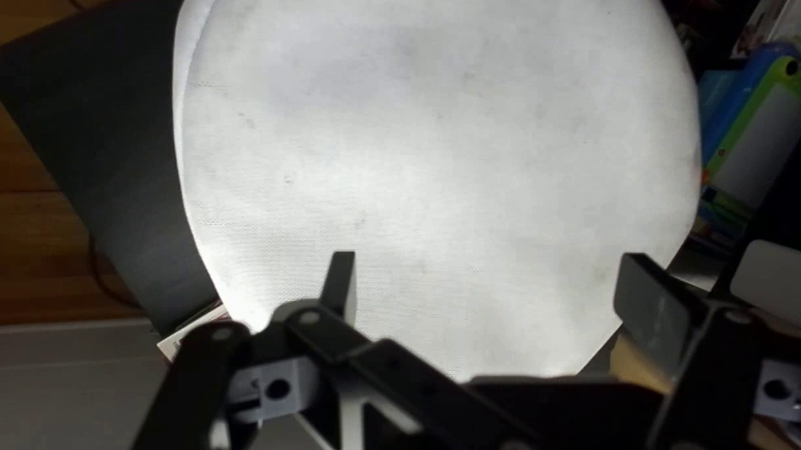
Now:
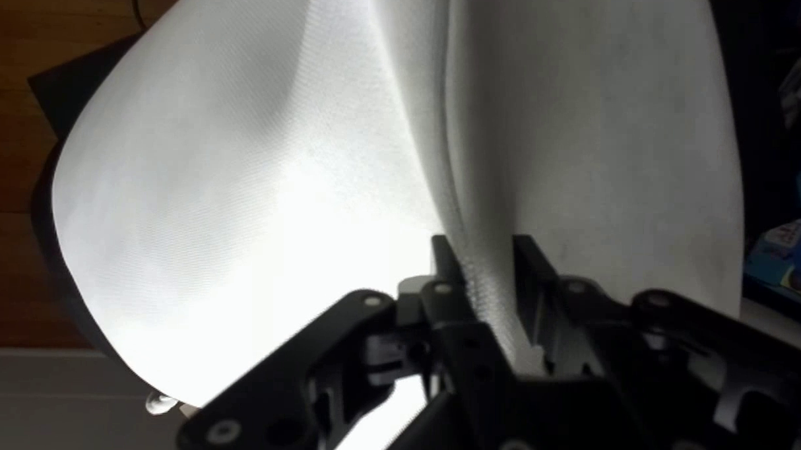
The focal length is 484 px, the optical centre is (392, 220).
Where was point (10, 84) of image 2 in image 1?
out of view
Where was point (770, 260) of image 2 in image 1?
hidden
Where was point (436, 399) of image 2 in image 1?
on the gripper
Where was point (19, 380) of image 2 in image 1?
out of view
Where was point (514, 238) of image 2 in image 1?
moved
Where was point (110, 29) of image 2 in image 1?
[36, 1]
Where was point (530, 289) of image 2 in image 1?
on the gripper
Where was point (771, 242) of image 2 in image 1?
hidden
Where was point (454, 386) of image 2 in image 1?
on the gripper
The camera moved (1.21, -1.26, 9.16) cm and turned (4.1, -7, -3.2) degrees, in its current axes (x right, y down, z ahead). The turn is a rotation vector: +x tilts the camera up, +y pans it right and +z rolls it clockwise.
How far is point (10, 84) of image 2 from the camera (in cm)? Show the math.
Same point in image 1: out of view, so can't triangulate
Depth by eye ≈ 102.9 cm
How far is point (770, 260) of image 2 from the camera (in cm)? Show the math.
Same point in image 1: hidden, so can't triangulate
Depth by eye ≈ 79.6 cm
